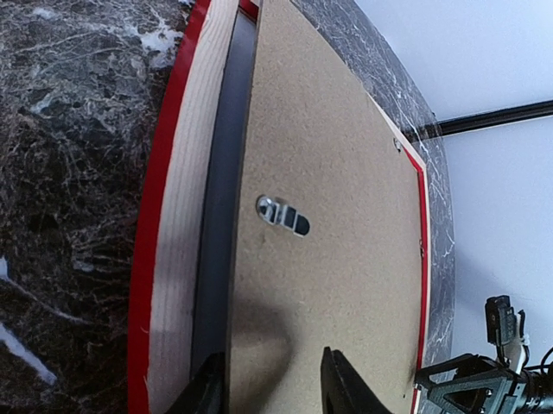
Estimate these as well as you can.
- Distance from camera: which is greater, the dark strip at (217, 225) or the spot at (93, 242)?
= dark strip at (217, 225)
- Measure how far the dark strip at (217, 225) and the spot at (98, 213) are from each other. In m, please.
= 0.049
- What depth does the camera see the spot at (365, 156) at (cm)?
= 20.0
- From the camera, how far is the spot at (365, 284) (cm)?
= 17.6
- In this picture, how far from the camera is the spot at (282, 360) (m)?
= 0.108
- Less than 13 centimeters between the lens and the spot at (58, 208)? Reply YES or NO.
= YES
